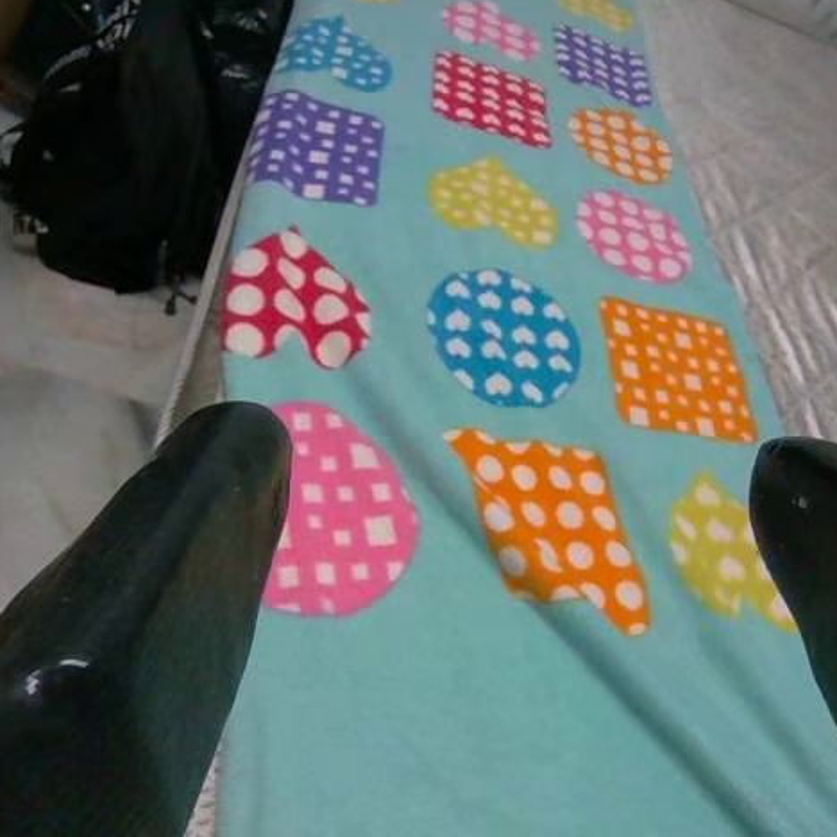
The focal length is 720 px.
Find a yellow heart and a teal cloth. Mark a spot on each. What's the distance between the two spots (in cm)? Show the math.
Yellow heart: at (478, 194), depth ~ 66.1 cm
Teal cloth: at (462, 707), depth ~ 38.4 cm
Offset across the image ~ 35.7 cm
Depth offset = 66.1 - 38.4 = 27.7 cm
Straight-line distance = sqrt(offset across the image**2 + depth offset**2) = sqrt(35.7**2 + 27.7**2) = 45.2 cm
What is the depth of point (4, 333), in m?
0.865
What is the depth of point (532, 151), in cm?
73.4
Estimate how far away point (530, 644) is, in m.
0.418
